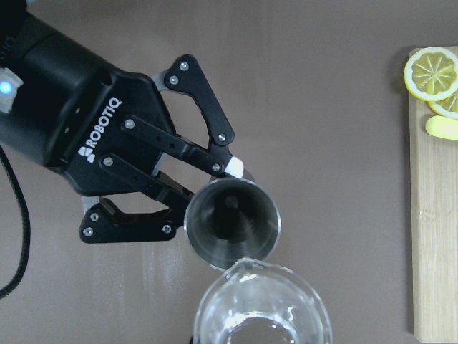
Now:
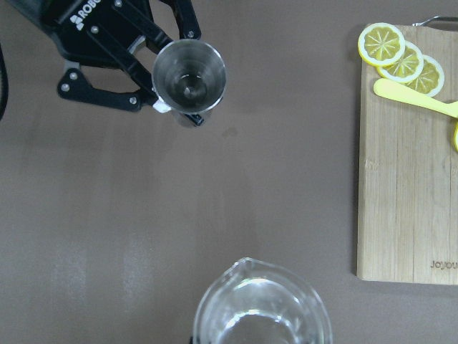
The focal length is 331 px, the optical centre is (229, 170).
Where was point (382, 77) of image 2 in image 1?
[436, 113]
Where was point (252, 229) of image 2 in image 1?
hidden
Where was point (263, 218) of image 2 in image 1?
[305, 278]
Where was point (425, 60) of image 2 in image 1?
out of view
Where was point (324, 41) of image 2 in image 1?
[362, 71]
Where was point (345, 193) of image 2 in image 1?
[396, 245]
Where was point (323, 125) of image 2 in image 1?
[367, 171]
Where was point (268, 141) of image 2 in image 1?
[304, 194]
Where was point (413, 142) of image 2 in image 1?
out of view
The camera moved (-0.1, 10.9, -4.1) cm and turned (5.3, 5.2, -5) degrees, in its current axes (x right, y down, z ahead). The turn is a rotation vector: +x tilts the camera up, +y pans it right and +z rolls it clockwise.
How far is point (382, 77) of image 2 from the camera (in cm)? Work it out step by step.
Same point in image 1: (436, 113)
Lens distortion: small
Without the rotation = (436, 113) rotated by (-5.3, -5.2, 5) degrees = (397, 162)
Disparity in y = 162 - 77 = 85 px
Pixels from centre = 162 - 170 = -8 px
Depth = (focal length * move down - pixels from centre * move ahead) / disparity = (331 * 10.9 - (-8) * (-4.1)) / 85 = (3607.9 - 32.8) / 85 = 3575.1 / 85 = 42.1 cm
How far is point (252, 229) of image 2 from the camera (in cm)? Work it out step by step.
Same point in image 1: hidden, so can't triangulate
Estimated depth ≈ 42.8 cm
